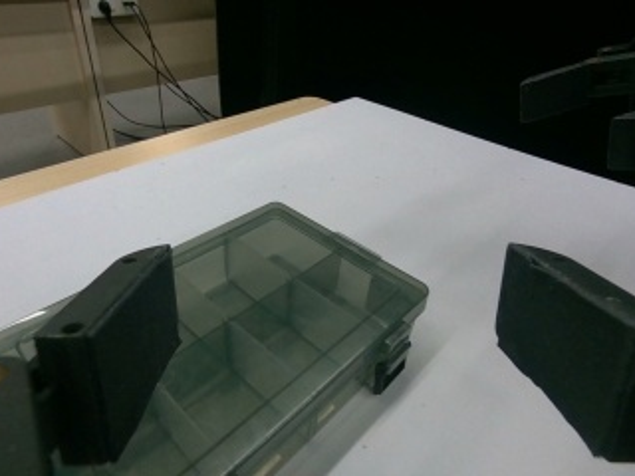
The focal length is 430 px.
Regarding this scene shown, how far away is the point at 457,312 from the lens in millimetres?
308

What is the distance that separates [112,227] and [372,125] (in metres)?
0.37

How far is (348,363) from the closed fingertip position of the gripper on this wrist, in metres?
0.11

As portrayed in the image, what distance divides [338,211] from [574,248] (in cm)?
21.2

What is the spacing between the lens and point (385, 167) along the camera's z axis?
489 mm

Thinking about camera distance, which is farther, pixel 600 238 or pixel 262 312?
pixel 600 238

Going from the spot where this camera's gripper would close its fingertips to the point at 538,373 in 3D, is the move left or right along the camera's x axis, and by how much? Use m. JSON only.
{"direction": "right", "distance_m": 0.038}

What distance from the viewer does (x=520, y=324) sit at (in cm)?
9.1

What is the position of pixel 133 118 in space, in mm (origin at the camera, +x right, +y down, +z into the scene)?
(-928, -607, 2141)

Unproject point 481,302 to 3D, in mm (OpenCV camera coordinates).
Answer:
(120, 47, 320)

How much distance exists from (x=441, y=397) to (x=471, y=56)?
920 mm

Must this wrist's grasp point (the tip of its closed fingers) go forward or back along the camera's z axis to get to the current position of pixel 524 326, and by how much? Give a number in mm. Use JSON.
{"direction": "back", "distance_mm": 24}

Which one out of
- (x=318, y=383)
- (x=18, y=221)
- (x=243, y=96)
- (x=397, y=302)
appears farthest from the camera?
(x=243, y=96)

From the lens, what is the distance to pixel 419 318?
0.987 feet

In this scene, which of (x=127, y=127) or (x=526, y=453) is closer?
(x=526, y=453)

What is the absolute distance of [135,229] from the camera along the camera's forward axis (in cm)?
36.1

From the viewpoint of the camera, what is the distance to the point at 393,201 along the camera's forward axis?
430 millimetres

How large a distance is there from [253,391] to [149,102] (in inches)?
91.23

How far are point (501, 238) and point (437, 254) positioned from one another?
0.07 m

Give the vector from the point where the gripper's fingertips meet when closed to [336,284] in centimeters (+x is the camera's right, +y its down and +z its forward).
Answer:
(0.7, 2.4, 18.2)

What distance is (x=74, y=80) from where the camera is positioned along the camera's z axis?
1462mm

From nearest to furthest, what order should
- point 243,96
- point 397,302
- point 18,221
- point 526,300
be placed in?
point 526,300, point 397,302, point 18,221, point 243,96

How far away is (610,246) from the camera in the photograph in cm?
39.5

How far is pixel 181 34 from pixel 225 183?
1428mm

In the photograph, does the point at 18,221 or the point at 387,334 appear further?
the point at 18,221

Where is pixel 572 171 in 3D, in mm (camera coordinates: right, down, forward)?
(303, -79, 520)

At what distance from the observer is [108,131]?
162.1cm
